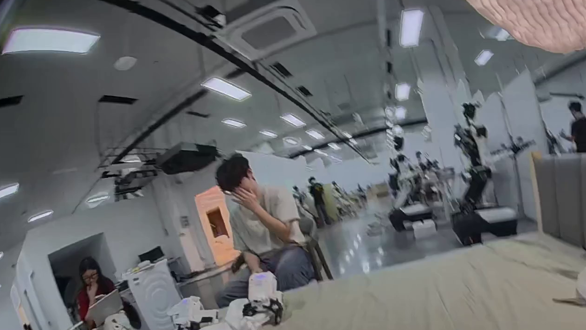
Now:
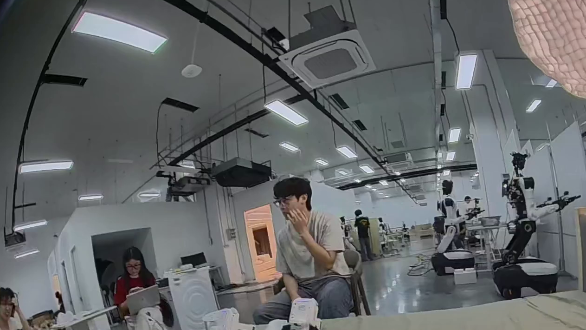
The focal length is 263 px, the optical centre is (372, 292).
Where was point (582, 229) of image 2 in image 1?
[537, 171]
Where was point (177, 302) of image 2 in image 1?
[141, 302]
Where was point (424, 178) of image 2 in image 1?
[375, 137]
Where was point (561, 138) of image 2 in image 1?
[512, 86]
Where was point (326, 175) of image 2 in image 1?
[274, 146]
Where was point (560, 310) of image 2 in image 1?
[521, 253]
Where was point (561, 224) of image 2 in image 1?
[517, 169]
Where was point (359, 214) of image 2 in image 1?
[313, 180]
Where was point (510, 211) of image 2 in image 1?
[464, 161]
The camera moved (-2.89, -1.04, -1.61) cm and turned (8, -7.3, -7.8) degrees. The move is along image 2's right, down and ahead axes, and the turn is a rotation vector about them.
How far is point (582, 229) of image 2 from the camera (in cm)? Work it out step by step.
In image 1: (537, 171)
Lens distortion: too large to triangulate
Estimated depth ≈ 89.5 cm
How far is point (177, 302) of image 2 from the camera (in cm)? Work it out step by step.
In image 1: (141, 302)
Lens distortion: too large to triangulate
Estimated depth ≈ 221.0 cm
